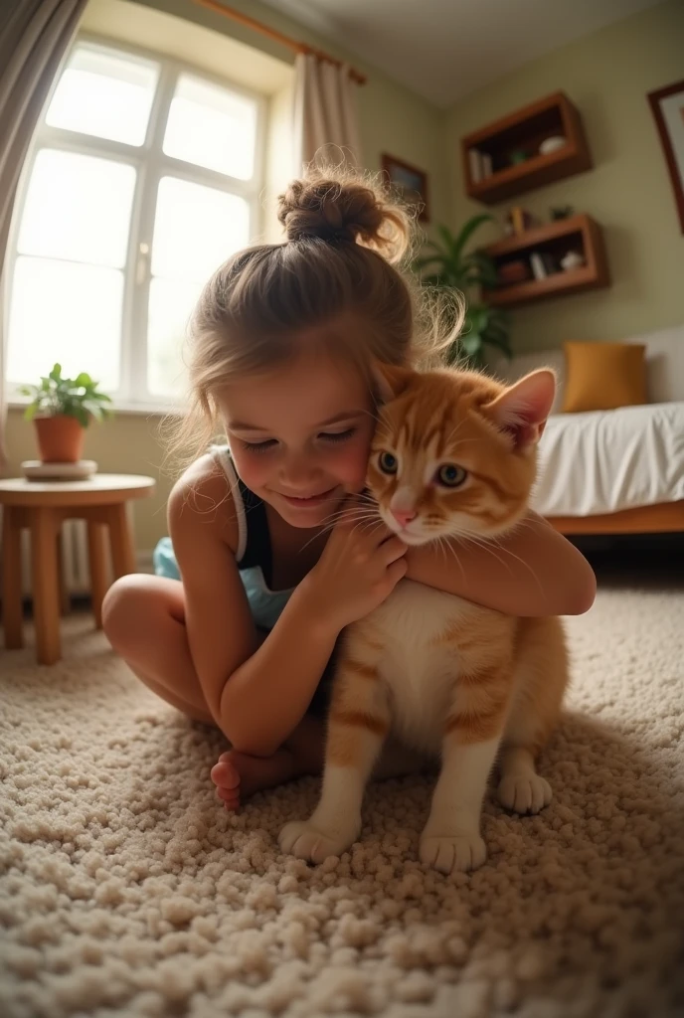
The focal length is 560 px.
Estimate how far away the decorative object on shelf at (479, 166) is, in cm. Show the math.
Edges: (476, 149), (476, 183)
Actual size ~ 21.6 cm
Apparent size = 183 - 149 = 34 px
Depth = focal length * actual size / apparent size = 560 * 21.6 / 34 = 355.8 cm
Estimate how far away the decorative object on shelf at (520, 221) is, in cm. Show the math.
Edges: (504, 220), (535, 220)
Actual size ~ 18.8 cm
Apparent size = 535 - 504 = 31 px
Depth = focal length * actual size / apparent size = 560 * 18.8 / 31 = 339.6 cm
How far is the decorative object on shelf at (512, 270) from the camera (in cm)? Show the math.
Edges: (497, 272), (530, 272)
Actual size ~ 20.6 cm
Apparent size = 530 - 497 = 33 px
Depth = focal length * actual size / apparent size = 560 * 20.6 / 33 = 349.6 cm
